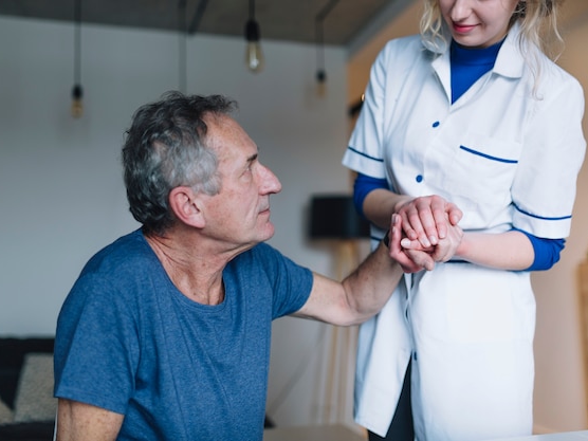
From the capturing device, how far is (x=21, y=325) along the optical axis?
14.8ft

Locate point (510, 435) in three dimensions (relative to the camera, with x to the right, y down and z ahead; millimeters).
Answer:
(421, 418, 1330)

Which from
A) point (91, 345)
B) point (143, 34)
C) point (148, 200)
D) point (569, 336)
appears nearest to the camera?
point (91, 345)

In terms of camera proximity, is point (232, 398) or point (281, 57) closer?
point (232, 398)

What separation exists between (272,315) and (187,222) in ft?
1.02

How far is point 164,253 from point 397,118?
0.58 metres

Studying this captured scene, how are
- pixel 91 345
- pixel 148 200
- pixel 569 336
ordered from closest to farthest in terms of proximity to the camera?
pixel 91 345
pixel 148 200
pixel 569 336

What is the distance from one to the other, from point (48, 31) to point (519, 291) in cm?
424

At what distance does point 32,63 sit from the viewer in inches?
183

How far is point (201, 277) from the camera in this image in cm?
136

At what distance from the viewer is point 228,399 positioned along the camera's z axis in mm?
1274

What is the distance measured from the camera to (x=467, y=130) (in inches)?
54.0

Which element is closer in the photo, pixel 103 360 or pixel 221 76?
pixel 103 360

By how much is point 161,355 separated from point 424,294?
542 mm

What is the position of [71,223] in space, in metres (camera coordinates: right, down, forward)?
(-1.54, 0.02, 4.66)

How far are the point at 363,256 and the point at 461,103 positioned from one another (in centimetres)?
465

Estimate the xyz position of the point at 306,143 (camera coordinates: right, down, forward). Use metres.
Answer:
(0.09, -0.60, 5.25)

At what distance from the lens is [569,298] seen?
4195 millimetres

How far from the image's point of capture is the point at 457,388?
1.34m

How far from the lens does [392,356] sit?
4.70ft

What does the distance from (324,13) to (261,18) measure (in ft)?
1.45

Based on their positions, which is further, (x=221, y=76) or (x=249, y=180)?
(x=221, y=76)

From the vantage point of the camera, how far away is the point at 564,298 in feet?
13.9
